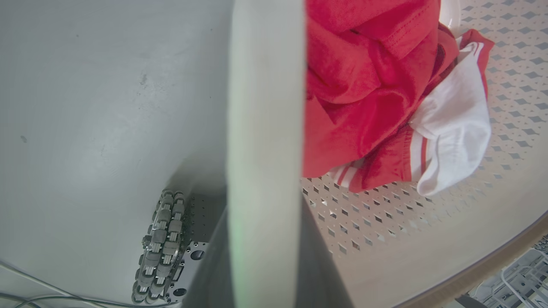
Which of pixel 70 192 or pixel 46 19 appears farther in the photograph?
pixel 70 192

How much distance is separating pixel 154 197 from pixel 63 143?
0.626 feet

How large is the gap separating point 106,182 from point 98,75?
208 mm

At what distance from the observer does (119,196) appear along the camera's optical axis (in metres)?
0.43

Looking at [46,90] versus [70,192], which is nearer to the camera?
[46,90]

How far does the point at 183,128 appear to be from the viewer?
429mm

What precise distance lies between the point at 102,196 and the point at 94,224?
0.08 metres

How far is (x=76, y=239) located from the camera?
43.6 cm

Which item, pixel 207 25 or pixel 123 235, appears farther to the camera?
pixel 123 235

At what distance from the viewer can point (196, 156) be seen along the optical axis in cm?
46.1

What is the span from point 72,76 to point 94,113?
0.07m

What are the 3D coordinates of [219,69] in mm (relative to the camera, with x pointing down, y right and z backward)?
(-151, -101, -401)

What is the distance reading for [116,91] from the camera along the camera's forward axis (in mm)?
360

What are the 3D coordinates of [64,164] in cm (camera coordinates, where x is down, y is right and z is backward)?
(3.3, -39.1, -38.0)

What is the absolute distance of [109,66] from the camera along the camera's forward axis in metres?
0.34

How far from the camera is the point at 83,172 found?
1.296ft

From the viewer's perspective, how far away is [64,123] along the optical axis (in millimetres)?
355
